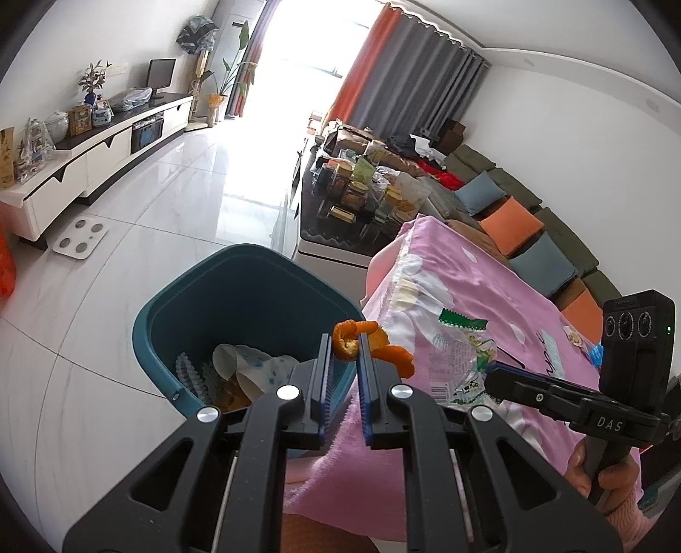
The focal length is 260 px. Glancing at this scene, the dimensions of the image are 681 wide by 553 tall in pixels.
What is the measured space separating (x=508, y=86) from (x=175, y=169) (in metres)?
3.852

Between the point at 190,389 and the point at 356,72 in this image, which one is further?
the point at 356,72

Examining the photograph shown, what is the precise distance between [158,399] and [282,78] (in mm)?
3821

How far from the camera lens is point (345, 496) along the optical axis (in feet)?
0.348

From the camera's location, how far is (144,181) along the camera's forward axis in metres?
1.298

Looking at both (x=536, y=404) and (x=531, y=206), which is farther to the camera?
(x=531, y=206)

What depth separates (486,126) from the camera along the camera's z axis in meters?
2.637

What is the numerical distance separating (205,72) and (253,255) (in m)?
3.031

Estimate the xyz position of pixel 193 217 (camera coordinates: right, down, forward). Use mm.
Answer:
(-845, -319, 1274)

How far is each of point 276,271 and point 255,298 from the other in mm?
47

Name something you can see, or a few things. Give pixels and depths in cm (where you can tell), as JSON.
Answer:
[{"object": "white TV cabinet", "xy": [85, 162]}, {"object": "pink flowered cloth", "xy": [490, 289], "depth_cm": 33.9}, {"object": "dark coffee table", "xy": [341, 238], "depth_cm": 91.8}, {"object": "teal bin", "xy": [238, 298], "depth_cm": 30.3}, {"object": "scale", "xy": [79, 238]}, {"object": "curled orange peel", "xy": [346, 340], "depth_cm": 12.5}]

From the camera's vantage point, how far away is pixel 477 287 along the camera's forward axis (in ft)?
1.073

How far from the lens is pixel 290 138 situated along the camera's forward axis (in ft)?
9.504

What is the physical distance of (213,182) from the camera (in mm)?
1618

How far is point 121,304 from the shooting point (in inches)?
29.20

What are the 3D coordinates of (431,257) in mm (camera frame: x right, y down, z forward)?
(117, -22, 335)

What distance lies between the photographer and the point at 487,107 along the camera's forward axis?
260.4 centimetres

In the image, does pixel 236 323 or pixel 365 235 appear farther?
pixel 365 235
